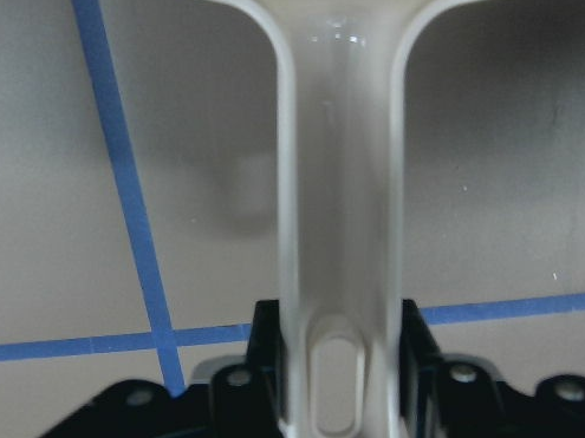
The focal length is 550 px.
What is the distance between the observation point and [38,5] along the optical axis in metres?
0.198

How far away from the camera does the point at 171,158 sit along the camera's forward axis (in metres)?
0.224

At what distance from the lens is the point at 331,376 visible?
0.513 ft

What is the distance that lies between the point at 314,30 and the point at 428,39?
0.240ft

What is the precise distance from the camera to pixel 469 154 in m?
0.225

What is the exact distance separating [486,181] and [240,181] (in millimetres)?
103

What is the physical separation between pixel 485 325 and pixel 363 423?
4.96 inches

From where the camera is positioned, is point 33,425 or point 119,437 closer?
point 119,437

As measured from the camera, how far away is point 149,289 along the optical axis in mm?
250

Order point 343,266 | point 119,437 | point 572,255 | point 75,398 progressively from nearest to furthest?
point 119,437, point 343,266, point 572,255, point 75,398

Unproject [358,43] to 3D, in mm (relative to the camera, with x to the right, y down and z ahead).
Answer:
(18, -48, 150)

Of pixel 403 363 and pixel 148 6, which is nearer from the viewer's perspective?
pixel 403 363

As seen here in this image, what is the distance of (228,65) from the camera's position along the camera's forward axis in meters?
0.208

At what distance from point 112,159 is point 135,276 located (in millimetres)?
55

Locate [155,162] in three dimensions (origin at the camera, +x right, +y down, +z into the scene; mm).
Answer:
(-56, -23, 224)

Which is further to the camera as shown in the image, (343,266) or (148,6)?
(148,6)

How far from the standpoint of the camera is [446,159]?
22.6cm

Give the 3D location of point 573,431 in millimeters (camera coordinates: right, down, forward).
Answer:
(49, 37, 97)

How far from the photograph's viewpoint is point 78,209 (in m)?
0.232

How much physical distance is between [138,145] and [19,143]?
4.7cm

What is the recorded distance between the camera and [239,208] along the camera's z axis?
9.19 inches

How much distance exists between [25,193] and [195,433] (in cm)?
16.5

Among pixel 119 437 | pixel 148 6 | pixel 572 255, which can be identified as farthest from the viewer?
pixel 572 255
